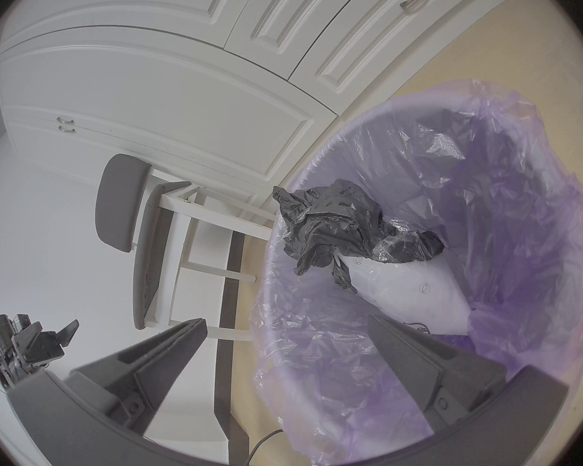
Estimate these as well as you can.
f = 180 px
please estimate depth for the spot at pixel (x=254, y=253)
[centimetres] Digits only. 98.9
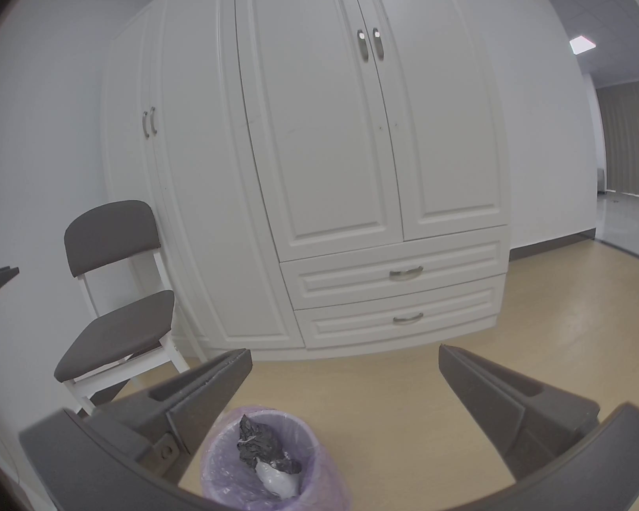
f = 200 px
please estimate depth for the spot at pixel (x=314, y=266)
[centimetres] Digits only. 65.0
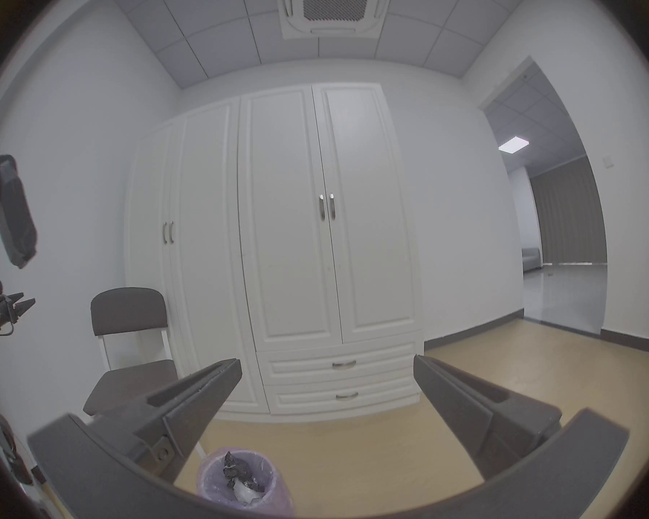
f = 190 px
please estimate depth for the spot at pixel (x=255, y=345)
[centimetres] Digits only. 77.6
